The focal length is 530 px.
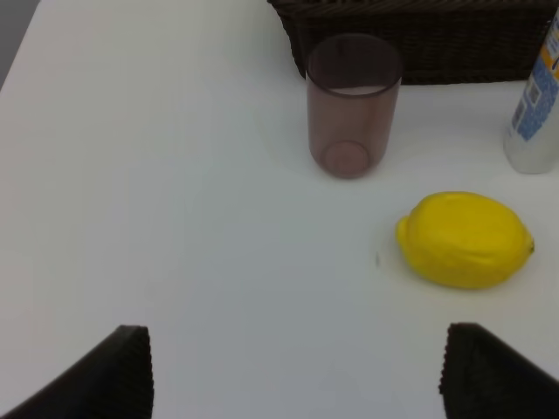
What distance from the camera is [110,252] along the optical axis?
391mm

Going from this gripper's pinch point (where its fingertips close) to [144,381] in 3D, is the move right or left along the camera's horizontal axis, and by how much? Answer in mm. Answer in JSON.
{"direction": "left", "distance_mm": 34}

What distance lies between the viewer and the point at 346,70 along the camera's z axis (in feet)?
1.32

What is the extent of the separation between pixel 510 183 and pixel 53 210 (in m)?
0.36

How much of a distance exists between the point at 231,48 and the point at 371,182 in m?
0.21

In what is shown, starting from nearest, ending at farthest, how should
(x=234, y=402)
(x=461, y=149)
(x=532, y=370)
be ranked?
(x=532, y=370), (x=234, y=402), (x=461, y=149)

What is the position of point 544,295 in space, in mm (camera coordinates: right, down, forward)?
(182, 58, 374)

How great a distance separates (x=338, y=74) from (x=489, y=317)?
206 millimetres

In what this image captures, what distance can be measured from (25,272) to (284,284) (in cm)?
18.4

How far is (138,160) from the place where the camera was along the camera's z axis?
44.3 cm

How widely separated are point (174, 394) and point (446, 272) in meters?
0.19

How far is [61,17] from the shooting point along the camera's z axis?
1.824ft

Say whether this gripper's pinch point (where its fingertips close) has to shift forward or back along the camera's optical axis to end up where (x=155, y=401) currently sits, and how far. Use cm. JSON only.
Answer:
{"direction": "forward", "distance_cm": 20.5}

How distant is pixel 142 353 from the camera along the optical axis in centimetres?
11.5

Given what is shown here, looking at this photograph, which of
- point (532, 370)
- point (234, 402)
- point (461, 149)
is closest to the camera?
point (532, 370)

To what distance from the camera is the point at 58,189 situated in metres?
0.42

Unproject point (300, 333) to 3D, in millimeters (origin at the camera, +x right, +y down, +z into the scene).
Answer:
(10, 81, 355)

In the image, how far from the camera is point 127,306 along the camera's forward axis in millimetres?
365

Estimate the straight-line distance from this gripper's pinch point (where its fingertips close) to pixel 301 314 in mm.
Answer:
243

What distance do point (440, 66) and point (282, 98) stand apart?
0.14 metres

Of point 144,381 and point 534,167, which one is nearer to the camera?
point 144,381

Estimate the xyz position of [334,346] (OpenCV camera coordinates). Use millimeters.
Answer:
(33, 88, 351)

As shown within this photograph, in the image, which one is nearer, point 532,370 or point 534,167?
point 532,370

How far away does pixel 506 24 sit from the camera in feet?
1.43

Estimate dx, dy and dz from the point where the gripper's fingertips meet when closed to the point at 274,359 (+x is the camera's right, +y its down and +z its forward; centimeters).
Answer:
(-1.0, 6.5, 22.1)

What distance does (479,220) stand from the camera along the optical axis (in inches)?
13.47

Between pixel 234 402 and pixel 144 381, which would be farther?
pixel 234 402
